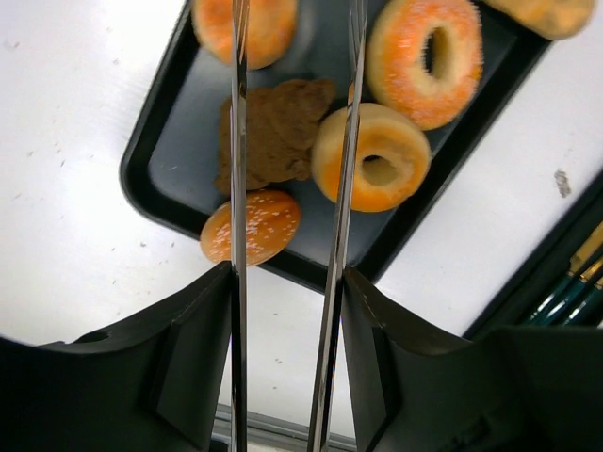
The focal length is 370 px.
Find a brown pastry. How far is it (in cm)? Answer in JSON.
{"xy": [285, 112], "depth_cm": 23.4}
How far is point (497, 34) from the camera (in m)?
0.28
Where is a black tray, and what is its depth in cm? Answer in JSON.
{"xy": [171, 160], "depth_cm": 29.9}
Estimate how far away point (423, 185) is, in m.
0.33
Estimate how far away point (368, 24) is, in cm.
27.1
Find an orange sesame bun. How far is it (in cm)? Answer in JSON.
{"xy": [431, 98], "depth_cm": 26.8}
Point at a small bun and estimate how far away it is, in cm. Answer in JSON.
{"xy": [273, 212], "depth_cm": 28.5}
